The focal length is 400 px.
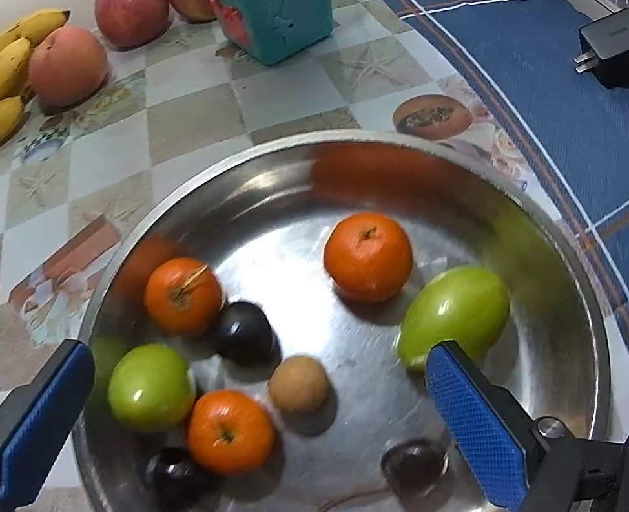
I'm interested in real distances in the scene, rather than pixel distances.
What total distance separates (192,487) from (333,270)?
0.112 m

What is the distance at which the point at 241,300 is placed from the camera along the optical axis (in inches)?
6.92

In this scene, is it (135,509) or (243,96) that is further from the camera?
(243,96)

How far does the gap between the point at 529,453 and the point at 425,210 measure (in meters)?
0.145

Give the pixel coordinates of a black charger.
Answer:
(618,52)

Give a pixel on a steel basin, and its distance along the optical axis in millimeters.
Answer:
(550,239), 157 millimeters

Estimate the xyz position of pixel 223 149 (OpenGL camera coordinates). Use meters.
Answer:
(-0.056, 0.066, -0.234)

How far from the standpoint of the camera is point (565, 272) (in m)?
0.152

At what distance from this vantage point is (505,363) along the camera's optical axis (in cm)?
16.6

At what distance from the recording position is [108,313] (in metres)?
0.166

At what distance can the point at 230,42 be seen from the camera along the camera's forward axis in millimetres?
289

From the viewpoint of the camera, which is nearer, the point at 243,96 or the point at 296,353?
the point at 296,353

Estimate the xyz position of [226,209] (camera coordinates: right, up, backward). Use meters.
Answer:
(-0.045, 0.024, -0.197)

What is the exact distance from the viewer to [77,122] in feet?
0.875

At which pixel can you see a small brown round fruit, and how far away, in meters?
(299, 384), 0.152 meters

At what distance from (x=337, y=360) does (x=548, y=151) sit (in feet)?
0.597

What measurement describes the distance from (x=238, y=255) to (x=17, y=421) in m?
0.148

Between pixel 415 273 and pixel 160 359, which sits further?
pixel 415 273

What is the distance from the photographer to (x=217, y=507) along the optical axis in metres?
0.151

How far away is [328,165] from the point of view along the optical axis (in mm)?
197
